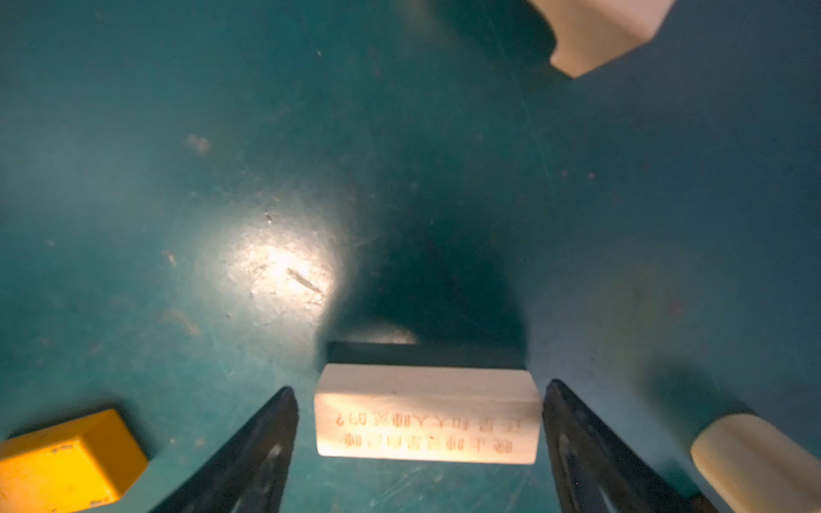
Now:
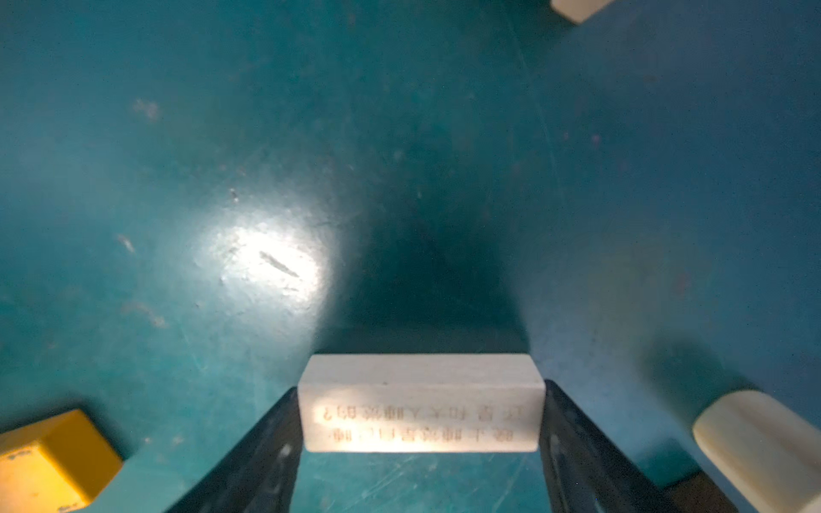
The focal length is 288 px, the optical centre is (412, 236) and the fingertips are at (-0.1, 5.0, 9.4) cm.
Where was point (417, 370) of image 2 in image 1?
[426, 382]
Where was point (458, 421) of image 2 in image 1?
[460, 431]
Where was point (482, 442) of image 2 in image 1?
[483, 452]
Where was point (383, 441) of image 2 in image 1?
[390, 448]
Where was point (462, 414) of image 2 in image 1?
[464, 425]
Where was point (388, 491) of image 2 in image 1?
[394, 501]
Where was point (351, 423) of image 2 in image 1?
[361, 429]
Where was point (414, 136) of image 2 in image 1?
[429, 171]
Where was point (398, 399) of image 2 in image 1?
[406, 408]
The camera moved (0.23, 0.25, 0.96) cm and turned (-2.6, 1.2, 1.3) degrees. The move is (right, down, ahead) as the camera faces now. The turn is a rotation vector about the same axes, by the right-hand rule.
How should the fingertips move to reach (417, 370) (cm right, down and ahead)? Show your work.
Match in image 1: (426, 382)
Lens distortion: small
Without the rotation = (426, 382) rotated by (2.6, -1.2, -1.3) degrees = (423, 366)
Disparity in x = 423 - 417 = 6 px, too small to triangulate
Estimated depth ≈ 8.6 cm
Right of the camera ≈ 0.1 cm
Down from the camera ≈ 3.8 cm
From the fingertips = (right, down, depth) - fingertips = (0.1, 3.8, 8.6) - (-0.1, 5.0, 9.4) = (0.2, -1.2, -0.8) cm
Between the fingers? maybe
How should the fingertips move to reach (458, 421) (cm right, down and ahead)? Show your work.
Match in image 1: (460, 431)
Lens distortion: small, but non-square pixels can throw off triangulation
Estimated depth ≈ 8.0 cm
Right of the camera ≈ 1.3 cm
Down from the camera ≈ 4.8 cm
From the fingertips = (right, down, depth) - fingertips = (1.3, 4.8, 8.0) - (-0.1, 5.0, 9.4) = (1.4, -0.2, -1.4) cm
Between the fingers? yes
